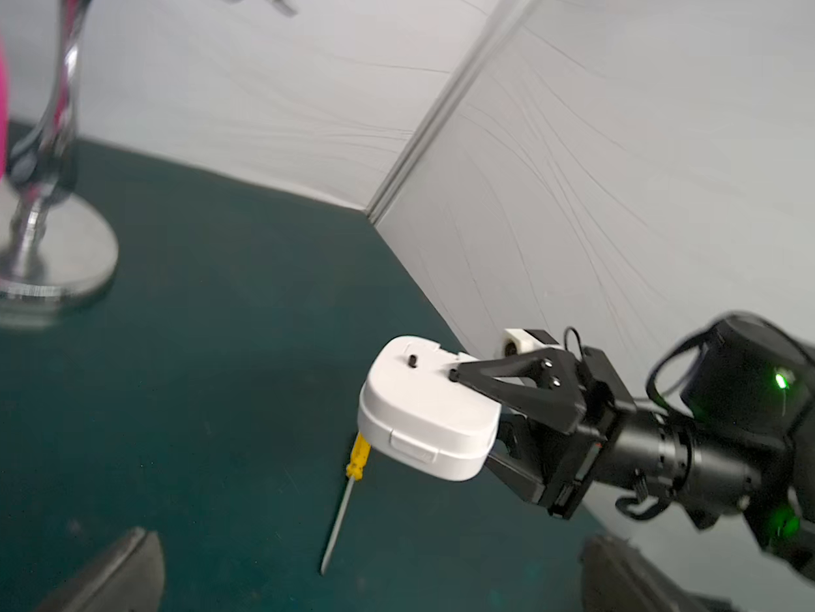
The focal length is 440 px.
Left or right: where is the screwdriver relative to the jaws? Left, that's it.
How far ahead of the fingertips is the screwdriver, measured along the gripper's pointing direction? Approximately 26.0 centimeters.
